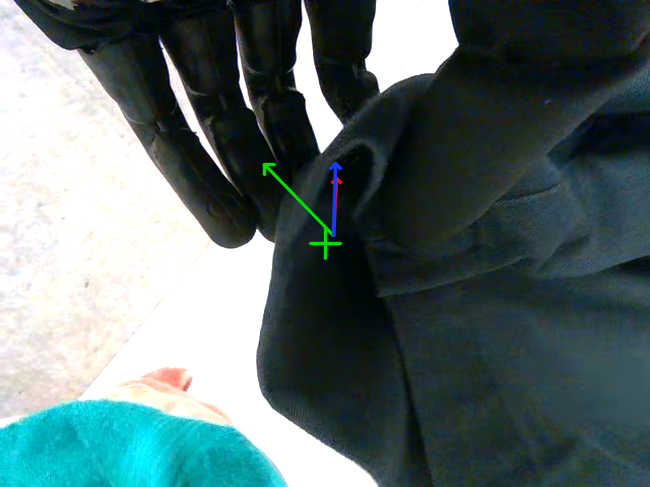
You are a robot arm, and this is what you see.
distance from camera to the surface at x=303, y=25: 700 mm.
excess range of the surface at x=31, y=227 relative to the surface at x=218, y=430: 251 mm.
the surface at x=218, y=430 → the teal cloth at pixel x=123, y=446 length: 56 mm.
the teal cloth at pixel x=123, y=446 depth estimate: 239 mm.
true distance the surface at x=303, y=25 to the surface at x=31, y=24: 404 mm.
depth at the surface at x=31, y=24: 480 mm.
